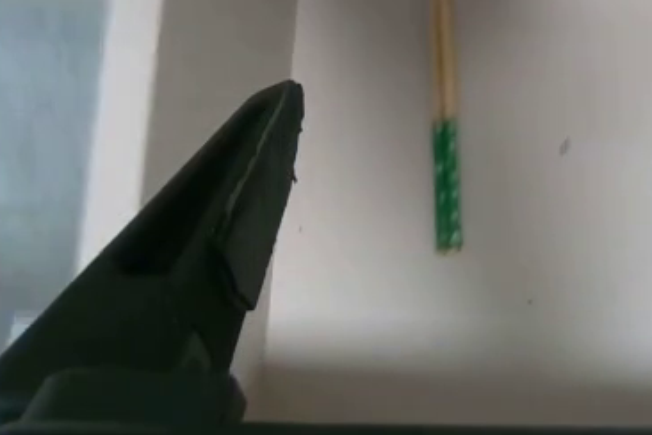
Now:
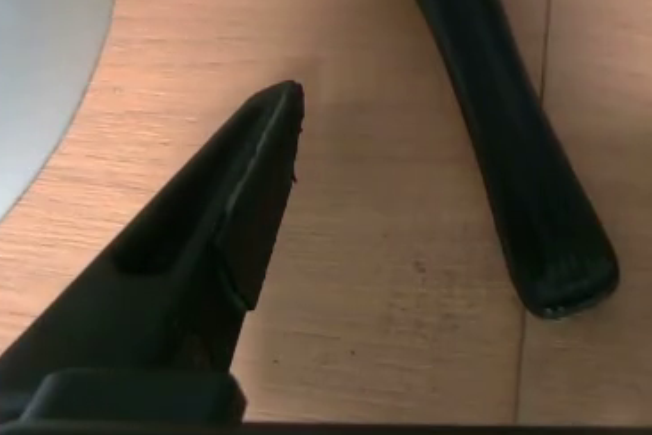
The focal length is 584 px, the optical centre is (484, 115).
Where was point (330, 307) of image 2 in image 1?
out of view
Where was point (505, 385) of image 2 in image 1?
out of view
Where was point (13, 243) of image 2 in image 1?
out of view
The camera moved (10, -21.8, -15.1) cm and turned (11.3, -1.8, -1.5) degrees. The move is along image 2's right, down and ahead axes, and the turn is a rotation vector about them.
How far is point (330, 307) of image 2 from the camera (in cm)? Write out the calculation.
In image 1: out of view, so can't triangulate
Estimated depth ≈ 13.8 cm
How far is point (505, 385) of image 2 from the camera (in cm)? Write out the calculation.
In image 1: out of view, so can't triangulate
Estimated depth ≈ 13.2 cm
